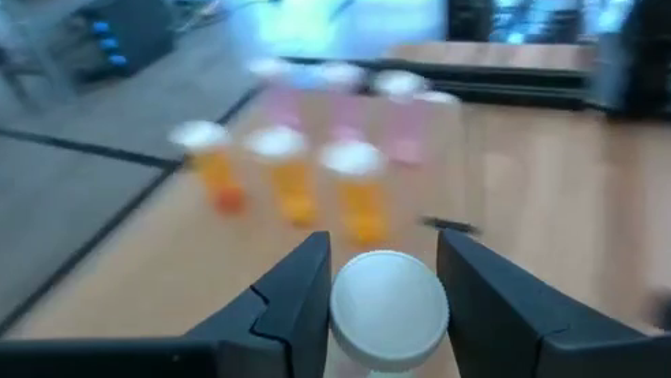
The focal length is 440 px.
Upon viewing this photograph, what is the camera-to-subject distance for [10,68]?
2.907m

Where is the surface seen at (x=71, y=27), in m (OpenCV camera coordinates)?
(-1.800, -1.097, 2.975)

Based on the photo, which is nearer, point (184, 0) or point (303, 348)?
point (303, 348)

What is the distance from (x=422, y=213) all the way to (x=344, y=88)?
10.2 centimetres

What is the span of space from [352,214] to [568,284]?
0.245 m

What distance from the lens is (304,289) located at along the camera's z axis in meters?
0.074

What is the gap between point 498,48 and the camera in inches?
28.34

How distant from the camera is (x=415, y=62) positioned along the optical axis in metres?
0.738

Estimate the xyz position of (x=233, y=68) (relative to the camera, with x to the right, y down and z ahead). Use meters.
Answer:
(-0.649, -0.767, 2.805)

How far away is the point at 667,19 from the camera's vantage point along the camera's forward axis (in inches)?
17.83

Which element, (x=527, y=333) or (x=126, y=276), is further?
(x=126, y=276)

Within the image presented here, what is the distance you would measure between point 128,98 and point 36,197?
0.891m

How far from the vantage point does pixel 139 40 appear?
2975 millimetres

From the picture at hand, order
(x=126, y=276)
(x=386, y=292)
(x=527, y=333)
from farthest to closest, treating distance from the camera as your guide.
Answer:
(x=126, y=276), (x=386, y=292), (x=527, y=333)

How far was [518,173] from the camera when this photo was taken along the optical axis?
494 millimetres

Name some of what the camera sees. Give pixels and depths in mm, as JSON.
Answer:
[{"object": "white-capped bottle", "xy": [390, 311], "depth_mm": 99}]

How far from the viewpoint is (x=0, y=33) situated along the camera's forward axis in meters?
2.872

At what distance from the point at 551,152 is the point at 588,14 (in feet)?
7.769
